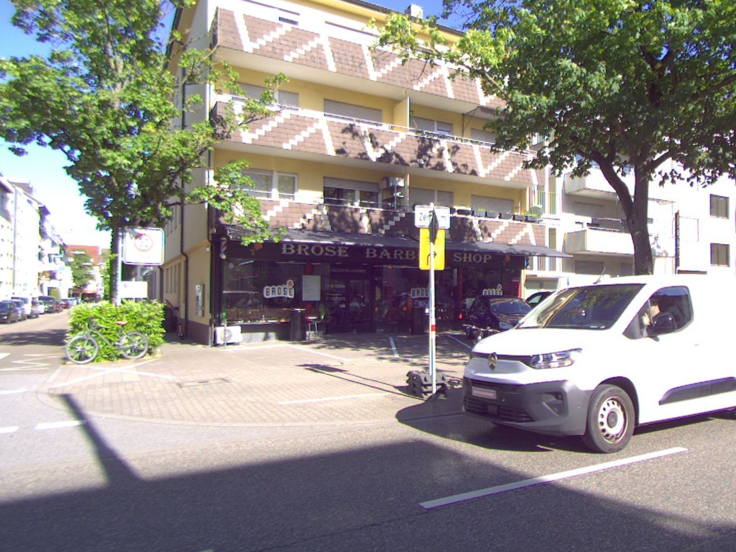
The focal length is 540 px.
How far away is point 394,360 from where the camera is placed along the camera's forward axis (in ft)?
41.0

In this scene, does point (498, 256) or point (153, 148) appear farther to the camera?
point (498, 256)

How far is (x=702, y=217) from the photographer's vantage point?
96.9 feet

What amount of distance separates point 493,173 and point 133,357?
14.2 m

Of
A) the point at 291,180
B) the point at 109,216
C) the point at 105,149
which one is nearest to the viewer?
the point at 105,149

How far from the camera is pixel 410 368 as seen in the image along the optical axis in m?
11.1

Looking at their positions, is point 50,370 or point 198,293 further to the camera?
point 198,293

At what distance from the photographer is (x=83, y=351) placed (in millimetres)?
14023

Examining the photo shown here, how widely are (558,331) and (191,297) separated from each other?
1770 centimetres

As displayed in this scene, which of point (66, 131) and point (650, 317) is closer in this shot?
point (650, 317)

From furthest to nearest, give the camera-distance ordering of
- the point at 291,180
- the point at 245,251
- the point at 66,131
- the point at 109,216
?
the point at 291,180 > the point at 245,251 > the point at 109,216 > the point at 66,131

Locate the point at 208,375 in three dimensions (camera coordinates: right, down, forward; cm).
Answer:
(-299, 182, 1065)

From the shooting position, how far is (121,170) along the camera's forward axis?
14508mm

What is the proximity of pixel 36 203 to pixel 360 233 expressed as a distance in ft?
266

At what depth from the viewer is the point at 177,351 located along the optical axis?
16107 millimetres

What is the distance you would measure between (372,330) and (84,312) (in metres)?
9.65

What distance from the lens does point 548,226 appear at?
25.1 metres

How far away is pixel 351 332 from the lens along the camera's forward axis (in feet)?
66.0

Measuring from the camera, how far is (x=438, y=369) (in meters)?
11.2

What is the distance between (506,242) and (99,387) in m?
15.4

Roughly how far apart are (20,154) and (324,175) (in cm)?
905

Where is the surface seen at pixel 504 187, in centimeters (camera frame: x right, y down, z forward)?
(604, -377, 2335)

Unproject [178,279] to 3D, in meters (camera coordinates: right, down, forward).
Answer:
(-8.84, 0.18, 26.71)
